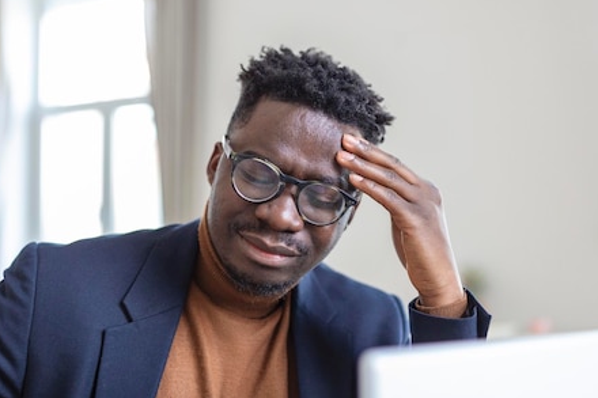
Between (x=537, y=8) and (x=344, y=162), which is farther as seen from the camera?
(x=537, y=8)

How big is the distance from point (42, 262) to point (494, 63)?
10.7 feet

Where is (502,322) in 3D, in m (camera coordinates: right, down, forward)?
(0.99, 0.61, 4.03)

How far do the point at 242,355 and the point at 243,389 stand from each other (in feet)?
0.19

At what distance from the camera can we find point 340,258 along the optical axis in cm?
446

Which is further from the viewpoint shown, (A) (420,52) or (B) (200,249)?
(A) (420,52)

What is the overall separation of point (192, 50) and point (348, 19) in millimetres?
993

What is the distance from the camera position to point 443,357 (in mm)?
566

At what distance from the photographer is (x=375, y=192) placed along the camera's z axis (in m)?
1.26

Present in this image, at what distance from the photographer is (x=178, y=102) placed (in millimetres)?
4897

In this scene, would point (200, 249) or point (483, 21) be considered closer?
point (200, 249)

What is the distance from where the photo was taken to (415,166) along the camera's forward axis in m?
4.32

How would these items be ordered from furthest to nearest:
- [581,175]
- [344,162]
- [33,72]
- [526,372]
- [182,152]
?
[33,72] → [182,152] → [581,175] → [344,162] → [526,372]

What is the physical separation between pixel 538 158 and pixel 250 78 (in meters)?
2.88

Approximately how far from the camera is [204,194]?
4865mm

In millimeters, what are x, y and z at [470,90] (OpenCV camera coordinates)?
(875, -553, 4199)

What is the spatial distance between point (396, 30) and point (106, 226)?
7.77 ft

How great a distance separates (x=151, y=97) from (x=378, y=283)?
1.83 m

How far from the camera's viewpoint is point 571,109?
3.97m

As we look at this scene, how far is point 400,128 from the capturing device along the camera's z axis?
4346mm

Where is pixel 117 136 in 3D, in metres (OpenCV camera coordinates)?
(-1.21, -0.42, 5.51)

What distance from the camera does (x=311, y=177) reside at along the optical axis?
1279 mm

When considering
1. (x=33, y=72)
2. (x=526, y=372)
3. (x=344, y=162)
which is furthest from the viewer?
(x=33, y=72)
